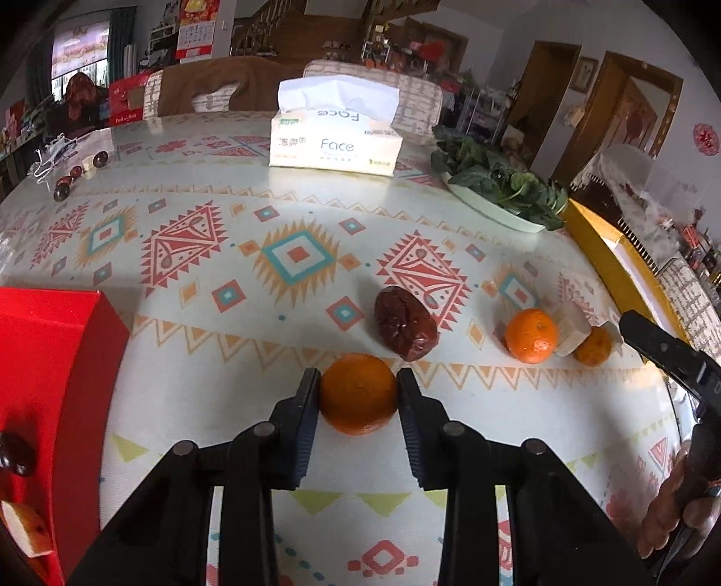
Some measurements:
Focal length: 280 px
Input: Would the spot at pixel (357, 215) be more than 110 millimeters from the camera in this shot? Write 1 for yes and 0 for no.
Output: 1
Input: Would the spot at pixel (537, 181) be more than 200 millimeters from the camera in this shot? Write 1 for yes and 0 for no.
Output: 1
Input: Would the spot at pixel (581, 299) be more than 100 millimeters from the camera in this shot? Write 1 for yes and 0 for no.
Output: 1
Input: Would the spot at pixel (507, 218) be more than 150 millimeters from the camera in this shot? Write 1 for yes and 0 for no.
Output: 1
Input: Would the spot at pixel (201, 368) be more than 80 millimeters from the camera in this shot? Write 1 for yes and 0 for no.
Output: 1
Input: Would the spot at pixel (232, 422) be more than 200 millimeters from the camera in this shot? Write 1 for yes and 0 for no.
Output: 0
